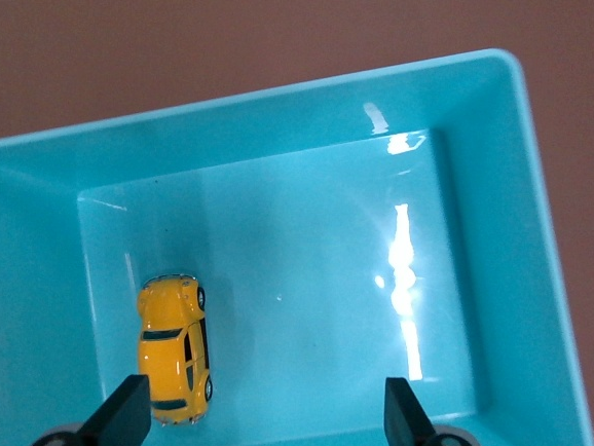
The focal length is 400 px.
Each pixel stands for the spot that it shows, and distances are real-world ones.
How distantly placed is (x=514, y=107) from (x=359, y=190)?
0.121 metres

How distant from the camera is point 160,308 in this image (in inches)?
11.09

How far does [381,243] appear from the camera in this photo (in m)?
0.306

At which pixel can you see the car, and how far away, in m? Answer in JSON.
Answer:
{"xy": [175, 348], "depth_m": 0.271}

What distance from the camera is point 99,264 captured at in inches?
12.47

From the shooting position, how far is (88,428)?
11.3cm

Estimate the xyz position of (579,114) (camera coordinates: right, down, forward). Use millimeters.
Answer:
(214, -82, 304)

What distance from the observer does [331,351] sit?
30.2 centimetres

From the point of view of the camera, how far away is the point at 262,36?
0.322m

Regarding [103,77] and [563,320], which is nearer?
[563,320]

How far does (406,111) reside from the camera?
266 millimetres

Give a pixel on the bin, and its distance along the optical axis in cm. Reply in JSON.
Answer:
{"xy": [537, 231], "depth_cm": 21.6}

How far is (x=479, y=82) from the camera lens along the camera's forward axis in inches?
9.23

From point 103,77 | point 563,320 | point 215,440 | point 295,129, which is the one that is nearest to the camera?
point 563,320

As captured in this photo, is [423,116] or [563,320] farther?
[423,116]

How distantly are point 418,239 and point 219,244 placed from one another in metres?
0.154

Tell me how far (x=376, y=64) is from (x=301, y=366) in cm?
24.2

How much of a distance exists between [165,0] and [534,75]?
0.983ft

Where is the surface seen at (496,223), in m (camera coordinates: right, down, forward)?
(0.128, 0.000, 0.256)
